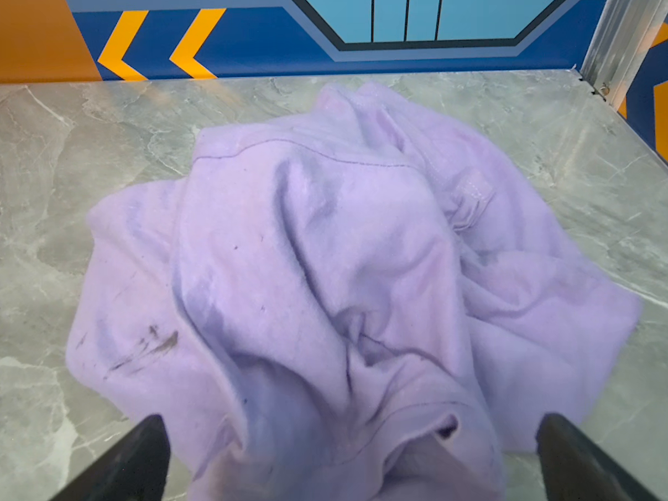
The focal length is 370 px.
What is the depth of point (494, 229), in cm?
25.0
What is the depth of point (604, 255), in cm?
23.5
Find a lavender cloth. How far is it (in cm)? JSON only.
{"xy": [339, 272], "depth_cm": 14.2}
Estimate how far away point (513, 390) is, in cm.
16.3
